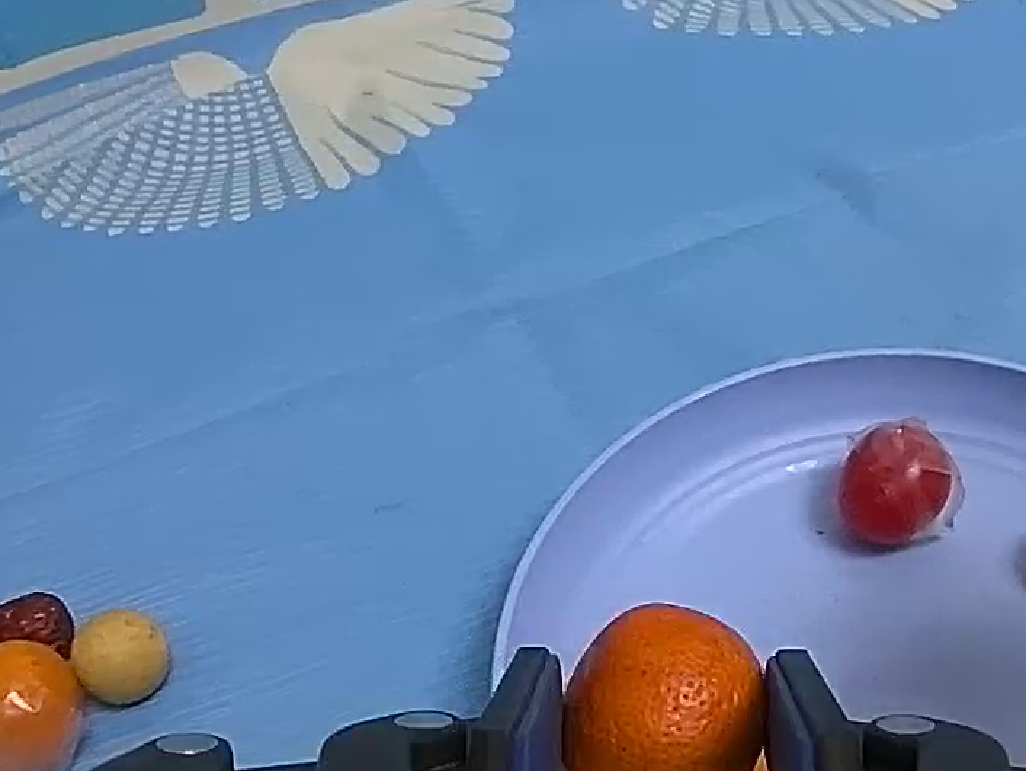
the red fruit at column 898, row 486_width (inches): 1.3
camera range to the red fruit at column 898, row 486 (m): 0.282
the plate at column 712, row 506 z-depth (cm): 30.4
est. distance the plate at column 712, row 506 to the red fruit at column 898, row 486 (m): 0.054
